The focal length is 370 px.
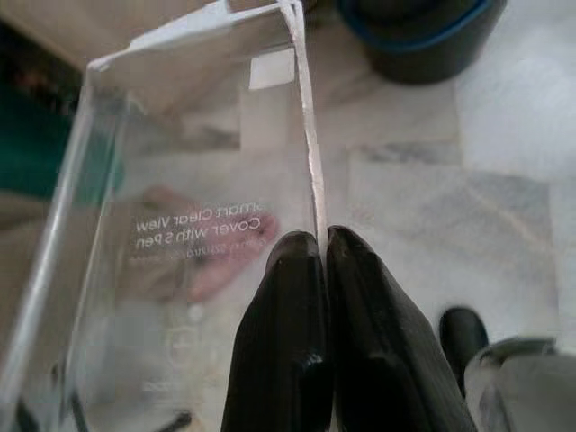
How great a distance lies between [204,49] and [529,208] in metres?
0.648

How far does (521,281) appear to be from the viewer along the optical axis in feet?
1.918

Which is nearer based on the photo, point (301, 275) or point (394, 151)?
point (301, 275)

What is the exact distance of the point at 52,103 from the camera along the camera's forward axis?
35.27 inches

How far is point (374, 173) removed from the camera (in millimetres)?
714

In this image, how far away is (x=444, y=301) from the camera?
609 millimetres

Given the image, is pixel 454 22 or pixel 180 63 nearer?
pixel 180 63

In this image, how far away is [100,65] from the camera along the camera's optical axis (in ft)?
0.459

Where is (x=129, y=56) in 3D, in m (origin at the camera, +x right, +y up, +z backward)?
(-0.062, 0.062, -0.140)

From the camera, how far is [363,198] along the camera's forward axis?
2.314 feet

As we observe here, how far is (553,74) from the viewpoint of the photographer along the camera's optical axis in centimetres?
66.9

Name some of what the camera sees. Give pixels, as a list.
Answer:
- clear plastic package (180, 180)

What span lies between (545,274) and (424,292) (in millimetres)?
188

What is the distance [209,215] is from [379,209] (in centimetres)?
59.1

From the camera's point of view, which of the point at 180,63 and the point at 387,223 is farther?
the point at 387,223

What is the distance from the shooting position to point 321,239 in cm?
9.7

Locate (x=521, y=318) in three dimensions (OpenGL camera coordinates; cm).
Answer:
(36.3, -15.9, -57.0)

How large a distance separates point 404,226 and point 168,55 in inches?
23.20
